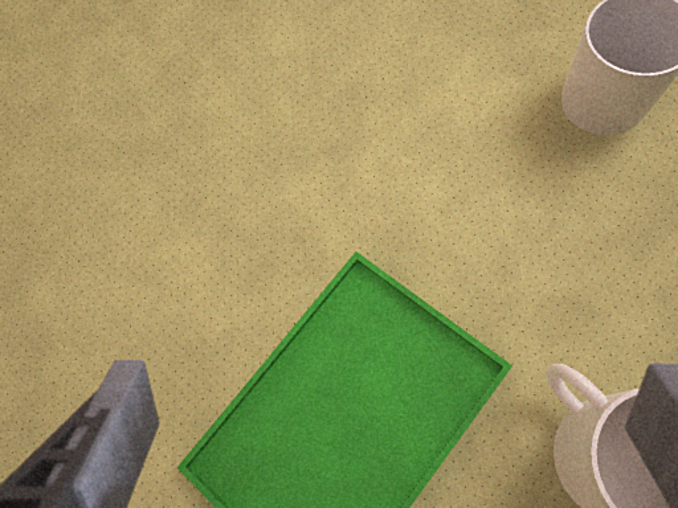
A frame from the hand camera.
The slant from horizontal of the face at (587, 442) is 88 deg.
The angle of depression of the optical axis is 69 deg.
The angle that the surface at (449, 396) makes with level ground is 0 deg.
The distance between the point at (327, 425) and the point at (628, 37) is 427 millimeters.
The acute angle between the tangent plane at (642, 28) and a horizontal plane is 88 deg.
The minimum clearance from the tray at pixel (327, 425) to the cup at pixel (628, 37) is 220 millimeters.
